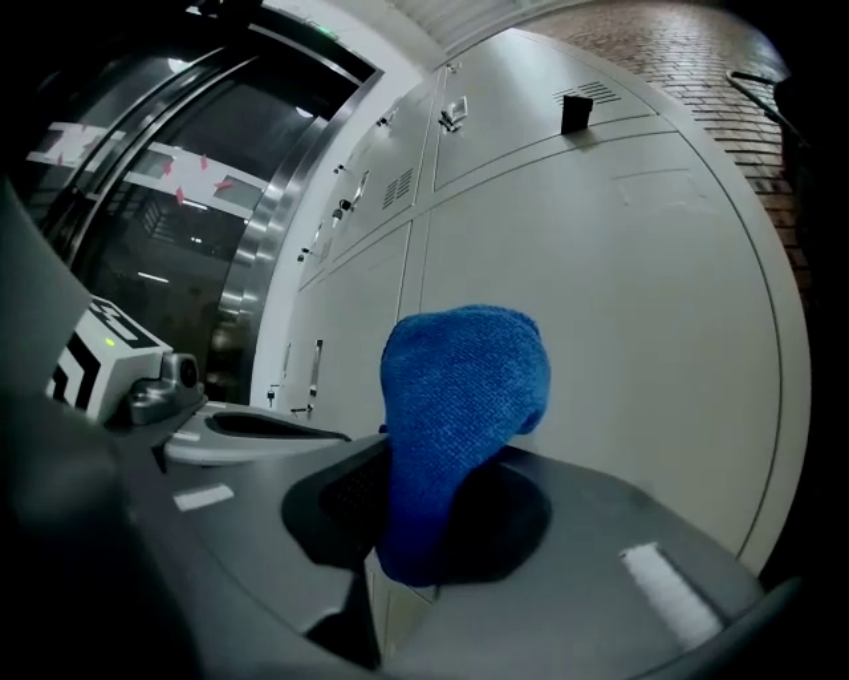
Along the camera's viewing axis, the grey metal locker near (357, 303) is 280 millimetres out.
